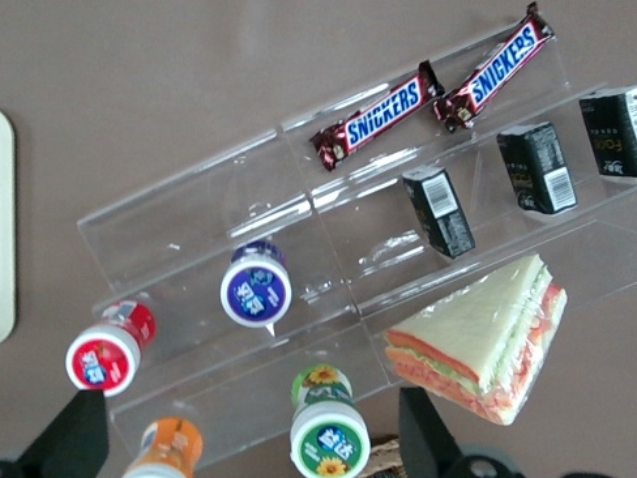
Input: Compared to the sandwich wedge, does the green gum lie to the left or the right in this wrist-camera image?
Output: left
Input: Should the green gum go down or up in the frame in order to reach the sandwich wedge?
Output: up
